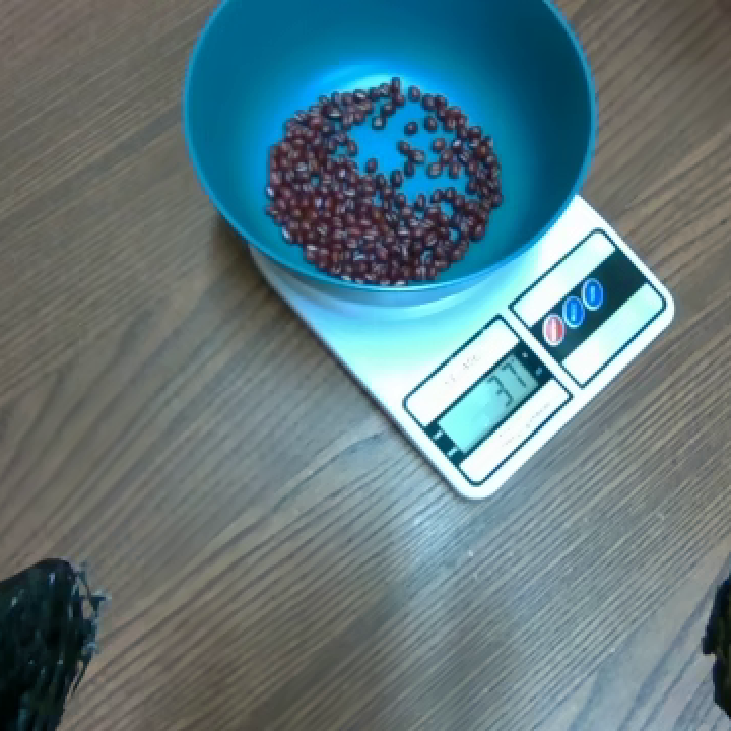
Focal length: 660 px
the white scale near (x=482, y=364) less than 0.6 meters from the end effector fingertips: Yes.
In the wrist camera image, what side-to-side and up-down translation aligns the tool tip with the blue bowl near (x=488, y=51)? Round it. Right 0.04 meters, up 0.07 meters.
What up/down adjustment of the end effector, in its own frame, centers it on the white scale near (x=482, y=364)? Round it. Down 0.07 meters.
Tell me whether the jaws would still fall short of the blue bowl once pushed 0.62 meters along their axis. No.
